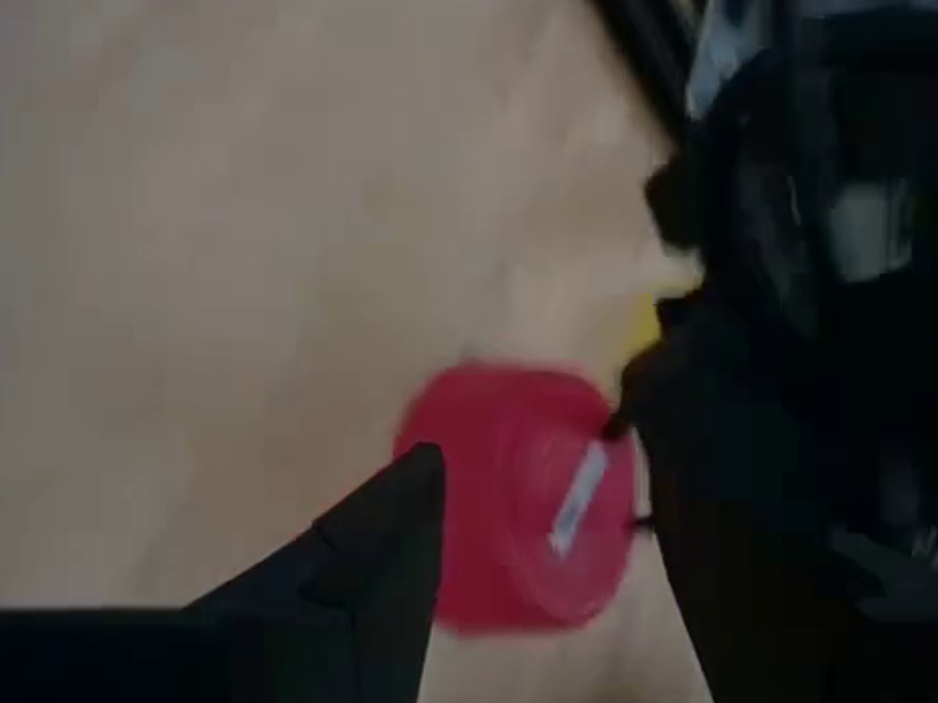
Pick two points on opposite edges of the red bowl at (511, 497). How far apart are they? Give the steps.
Physical size ≈ 10.3 cm
Edges: (514, 365), (514, 633)
Size in the image = 633 - 365 = 268 px
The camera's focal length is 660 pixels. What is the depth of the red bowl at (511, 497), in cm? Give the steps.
Distance from the camera = focal length · physical size / size in the image = 660 · 10.3 / 268 = 25.4 cm
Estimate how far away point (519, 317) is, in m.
0.31
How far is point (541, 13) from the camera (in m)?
0.36
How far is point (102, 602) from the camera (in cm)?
16.6
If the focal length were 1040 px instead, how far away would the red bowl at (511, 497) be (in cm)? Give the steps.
Distance from the camera = focal length · physical size / size in the image = 1040 · 10.3 / 268 = 40.0 cm
